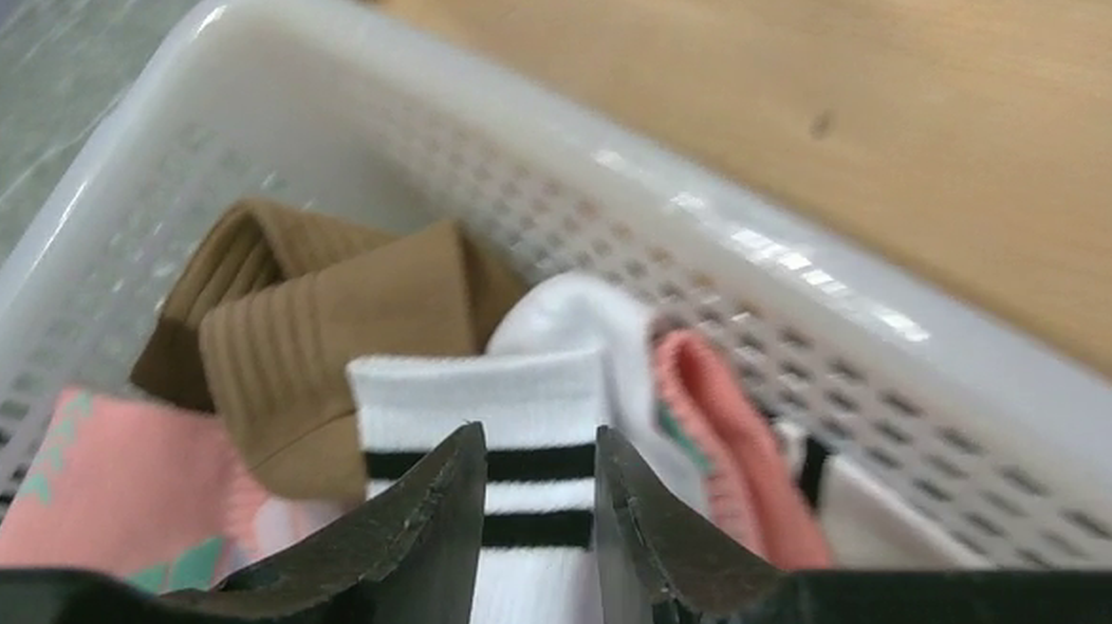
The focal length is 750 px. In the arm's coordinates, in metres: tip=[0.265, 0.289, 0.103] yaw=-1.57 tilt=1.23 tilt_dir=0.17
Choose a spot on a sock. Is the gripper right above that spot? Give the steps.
Sock: at (537, 403)
Where the gripper would land: (674, 495)
Gap right in the picture ≈ -0.016 m
Gap up in the picture ≈ 0.017 m
Picture right, in the arm's axes = (cos(yaw), sin(yaw)) = (cos(-1.57), sin(-1.57)) = (0.001, -1.000)
Picture up, in the arm's axes = (-sin(yaw), cos(yaw)) = (1.000, 0.001)
Move = gap right · picture right + gap up · picture up = -0.016 · (0.001, -1.000) + 0.017 · (1.000, 0.001) = (0.017, 0.016) m
Goal = tip + move = (0.265, 0.289) + (0.017, 0.016) = (0.282, 0.305) m
Distance to move = √(0.017² + 0.016²) = 0.023 m
Lined up (within 0.02 m)? 0.023 ≥ 0.02, so no
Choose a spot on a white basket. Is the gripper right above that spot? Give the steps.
White basket: at (285, 91)
Where the gripper would land: (674, 495)
Gap right in the picture ≈ -0.087 m
Gap up in the picture ≈ 0.114 m
Picture right, in the arm's axes = (cos(yaw), sin(yaw)) = (cos(-1.57), sin(-1.57)) = (0.001, -1.000)
Picture up, in the arm's axes = (-sin(yaw), cos(yaw)) = (1.000, 0.001)
Move = gap right · picture right + gap up · picture up = -0.087 · (0.001, -1.000) + 0.114 · (1.000, 0.001) = (0.114, 0.087) m
Goal = tip + move = (0.265, 0.289) + (0.114, 0.087) = (0.379, 0.376) m
Distance to move = √(0.114² + 0.087²) = 0.143 m
Lined up (within 0.02 m)? 0.143 ≥ 0.02, so no
